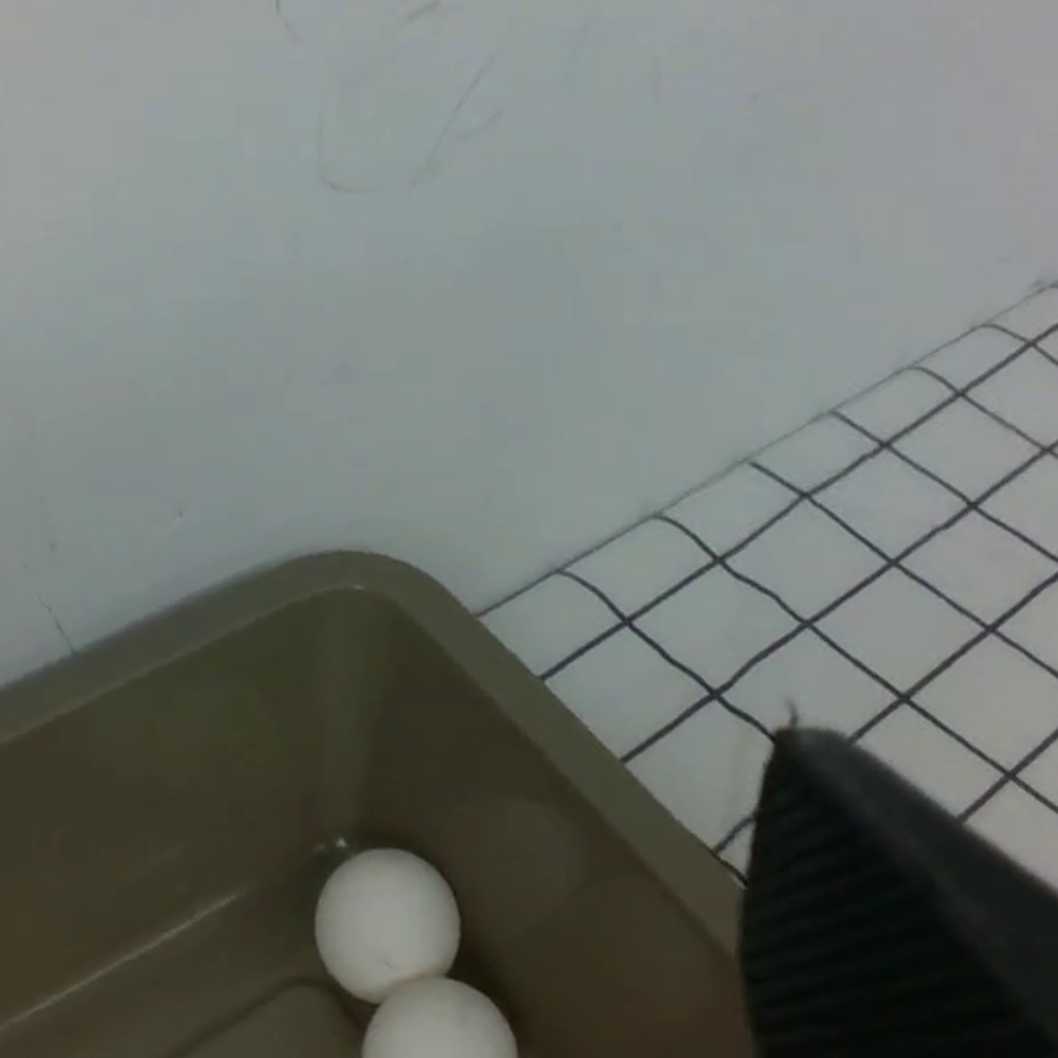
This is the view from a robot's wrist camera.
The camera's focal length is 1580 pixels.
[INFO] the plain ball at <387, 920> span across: 39mm
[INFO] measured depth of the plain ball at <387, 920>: 426mm
